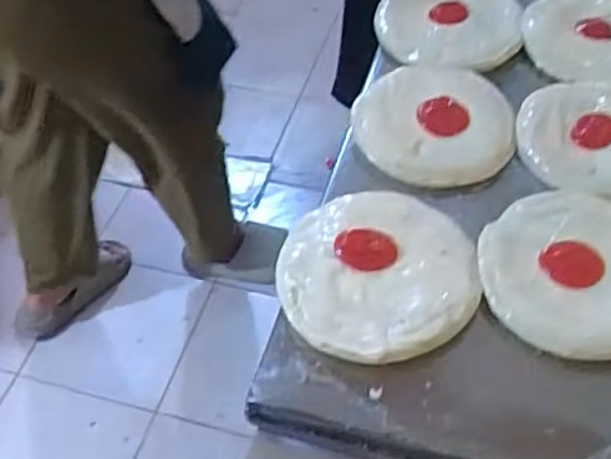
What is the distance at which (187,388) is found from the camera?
1395 millimetres

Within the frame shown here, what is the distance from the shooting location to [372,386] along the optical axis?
518 mm

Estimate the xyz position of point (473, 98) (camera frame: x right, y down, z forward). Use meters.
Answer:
(0.157, -0.122, 0.678)

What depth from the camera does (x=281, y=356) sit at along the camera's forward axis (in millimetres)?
536

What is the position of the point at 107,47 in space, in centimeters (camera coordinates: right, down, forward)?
(-24.9, -22.9, 91.1)

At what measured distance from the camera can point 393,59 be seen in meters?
0.734

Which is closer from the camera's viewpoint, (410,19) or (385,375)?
(385,375)

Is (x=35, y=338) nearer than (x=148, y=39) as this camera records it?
No

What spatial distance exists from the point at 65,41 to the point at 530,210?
0.595m

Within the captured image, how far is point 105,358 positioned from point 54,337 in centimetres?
11.4

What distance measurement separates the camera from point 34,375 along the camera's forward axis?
1412 millimetres

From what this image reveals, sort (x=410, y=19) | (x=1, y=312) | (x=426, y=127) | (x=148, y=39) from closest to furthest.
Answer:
(x=426, y=127)
(x=410, y=19)
(x=148, y=39)
(x=1, y=312)

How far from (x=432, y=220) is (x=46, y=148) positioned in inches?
34.31

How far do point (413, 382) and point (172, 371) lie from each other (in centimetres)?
98.0

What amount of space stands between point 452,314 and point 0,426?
111.0cm

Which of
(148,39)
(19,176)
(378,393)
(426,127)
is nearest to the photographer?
(378,393)

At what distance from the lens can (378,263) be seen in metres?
0.568

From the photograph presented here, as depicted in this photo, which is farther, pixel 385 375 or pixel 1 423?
pixel 1 423

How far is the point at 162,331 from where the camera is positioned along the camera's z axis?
1482mm

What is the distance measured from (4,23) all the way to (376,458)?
67.7 centimetres

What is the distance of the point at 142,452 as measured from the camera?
1.314 meters

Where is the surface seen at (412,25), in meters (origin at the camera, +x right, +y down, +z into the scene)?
(0.113, -0.216, 0.767)

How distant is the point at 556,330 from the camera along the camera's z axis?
1.735ft
